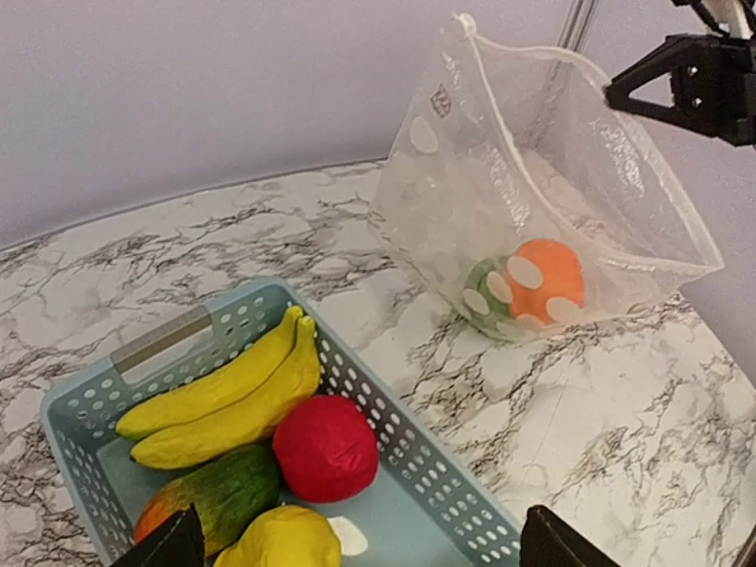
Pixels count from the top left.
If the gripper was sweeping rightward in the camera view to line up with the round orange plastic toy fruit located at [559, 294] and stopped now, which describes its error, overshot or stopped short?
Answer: Stopped short.
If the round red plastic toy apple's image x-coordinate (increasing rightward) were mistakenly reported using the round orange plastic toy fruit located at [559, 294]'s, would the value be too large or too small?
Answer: Too large.
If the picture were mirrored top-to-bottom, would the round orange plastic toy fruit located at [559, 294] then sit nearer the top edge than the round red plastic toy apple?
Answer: No.
